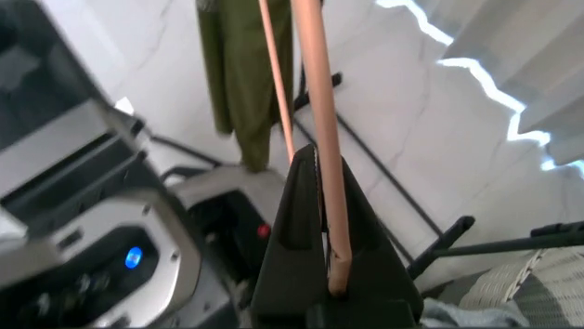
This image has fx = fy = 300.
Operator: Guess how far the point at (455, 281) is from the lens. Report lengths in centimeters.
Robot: roughly 82.1 centimeters
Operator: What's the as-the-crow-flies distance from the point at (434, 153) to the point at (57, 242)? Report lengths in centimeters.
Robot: roughly 116.4 centimeters
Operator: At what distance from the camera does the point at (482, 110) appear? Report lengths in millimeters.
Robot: roughly 1212 millimeters
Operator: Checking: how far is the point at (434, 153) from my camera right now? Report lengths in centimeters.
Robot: roughly 115.3 centimeters
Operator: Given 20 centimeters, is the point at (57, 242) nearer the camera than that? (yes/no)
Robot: no
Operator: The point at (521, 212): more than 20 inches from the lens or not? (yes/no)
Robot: yes
